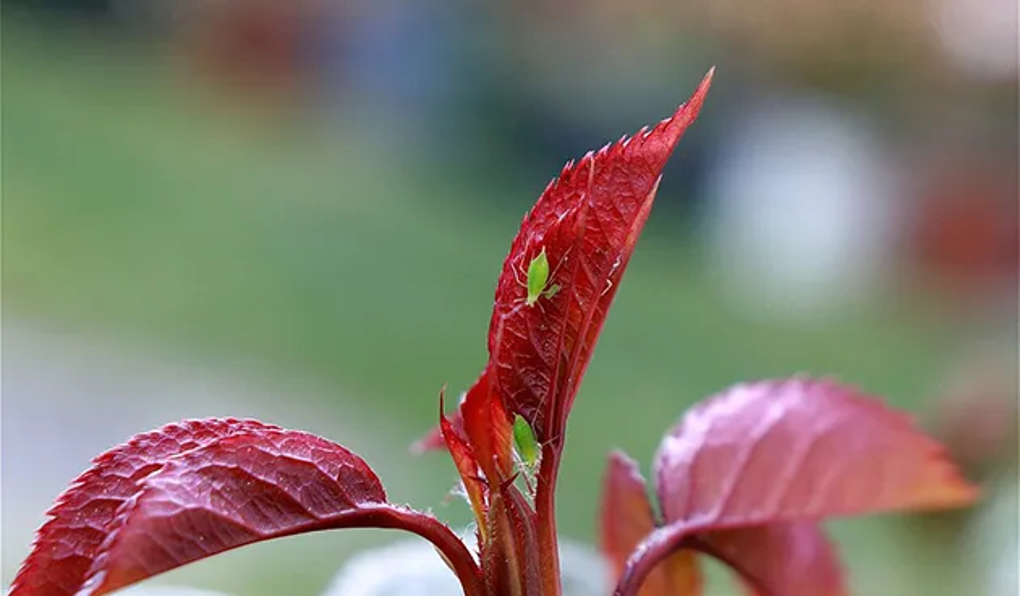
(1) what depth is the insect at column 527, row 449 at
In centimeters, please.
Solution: 8.7 cm
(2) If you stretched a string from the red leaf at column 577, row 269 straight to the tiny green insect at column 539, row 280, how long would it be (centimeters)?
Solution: 0.2 cm
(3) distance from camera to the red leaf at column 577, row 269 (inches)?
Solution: 3.3 in
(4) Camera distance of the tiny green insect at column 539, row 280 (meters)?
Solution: 0.084 m
